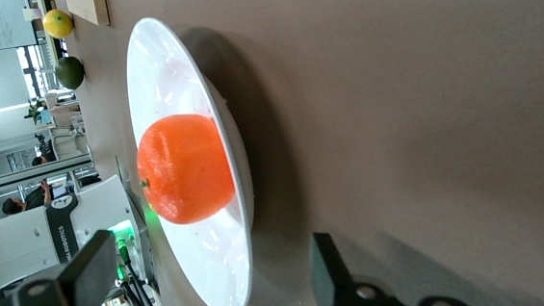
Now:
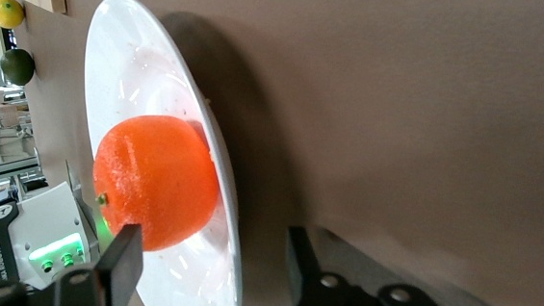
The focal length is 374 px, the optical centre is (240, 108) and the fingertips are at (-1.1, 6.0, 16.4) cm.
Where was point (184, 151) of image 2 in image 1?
[206, 143]
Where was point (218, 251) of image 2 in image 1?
[240, 225]
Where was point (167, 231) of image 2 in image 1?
[195, 207]
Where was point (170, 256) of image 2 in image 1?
[203, 230]
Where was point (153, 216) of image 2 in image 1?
[183, 194]
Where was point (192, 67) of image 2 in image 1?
[210, 74]
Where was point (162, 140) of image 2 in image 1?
[188, 135]
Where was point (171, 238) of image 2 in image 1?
[199, 213]
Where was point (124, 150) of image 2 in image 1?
[159, 143]
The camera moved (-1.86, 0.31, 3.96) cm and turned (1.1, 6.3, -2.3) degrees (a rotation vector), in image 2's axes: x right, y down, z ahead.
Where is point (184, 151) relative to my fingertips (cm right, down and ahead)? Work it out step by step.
Match in image 1: (206, 143)
Lens distortion: small
Without the rotation = (206, 143) rotated by (-1.1, -6.3, 2.3) degrees = (162, 149)
Disparity in x = 162 - 184 = -22 px
Pixels from centre = 162 - 240 = -78 px
Depth = (focal length * move right - pixels from centre * move ahead) / disparity = (374 * (-1.86) - (-78) * 3.96) / (-22) = (-695.64 - (-308.88)) / (-22) = -386.76 / (-22) = 17.6 cm
Right of the camera = (x - centre x) * depth / focal length = (184 - 240) * 17.6 / 374 = -2.6 cm
Down from the camera = (y - centre y) * depth / focal length = (151 - 108) * 17.6 / 374 = 2.0 cm
Offset = (right, down, depth) - fingertips = (-2.6, 2.0, 17.6) - (-1.1, 6.0, 16.4) = (-1.5, -4.0, 1.2) cm
Would closing now pinch that exact spot? no
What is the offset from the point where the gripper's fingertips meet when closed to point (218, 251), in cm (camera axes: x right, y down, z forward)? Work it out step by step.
Match in image 1: (240, 225)
Lens distortion: small
Without the rotation = (240, 225) rotated by (-1.1, -6.3, 2.3) degrees = (194, 233)
Disparity in x = 194 - 218 = -24 px
Pixels from centre = 194 - 240 = -46 px
Depth = (focal length * move right - pixels from centre * move ahead) / disparity = (374 * (-1.86) - (-46) * 3.96) / (-24) = (-695.64 - (-182.16)) / (-24) = -513.48 / (-24) = 21.4 cm
Right of the camera = (x - centre x) * depth / focal length = (218 - 240) * 21.4 / 374 = -1.3 cm
Down from the camera = (y - centre y) * depth / focal length = (251 - 108) * 21.4 / 374 = 8.2 cm
Offset = (right, down, depth) - fingertips = (-1.3, 8.2, 21.4) - (-1.1, 6.0, 16.4) = (-0.2, 2.2, 5.0) cm
Would closing now pinch that exact spot? no
